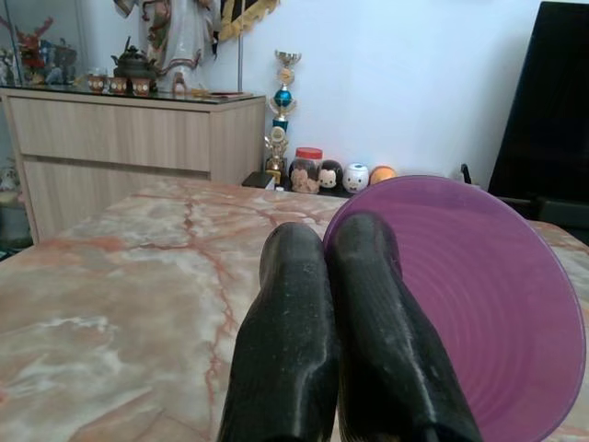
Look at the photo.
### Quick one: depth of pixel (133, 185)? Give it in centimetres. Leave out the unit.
100.9

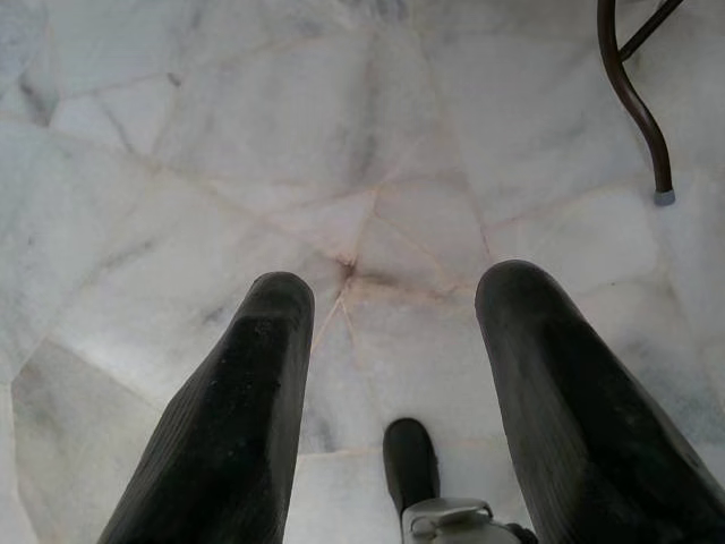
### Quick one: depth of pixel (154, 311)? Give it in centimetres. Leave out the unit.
69.4

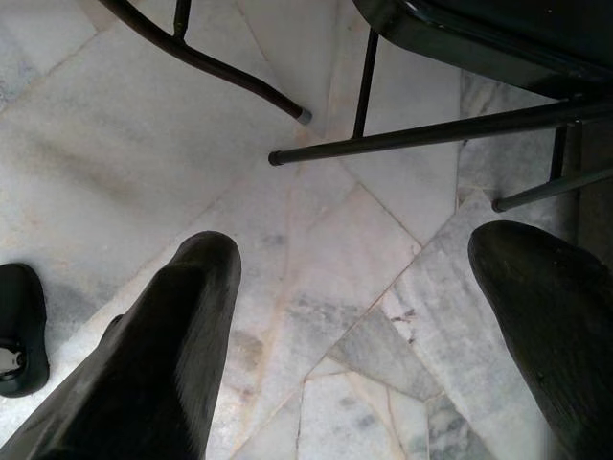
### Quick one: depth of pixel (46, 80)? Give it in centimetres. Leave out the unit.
58.9

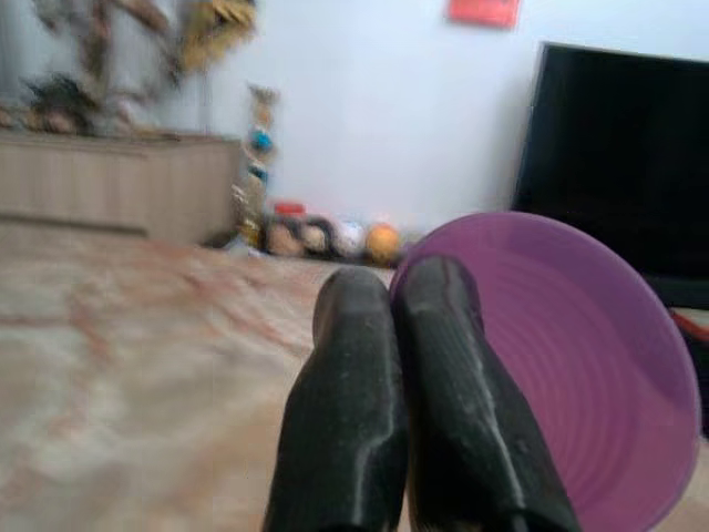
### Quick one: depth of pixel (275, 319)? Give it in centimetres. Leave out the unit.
56.5

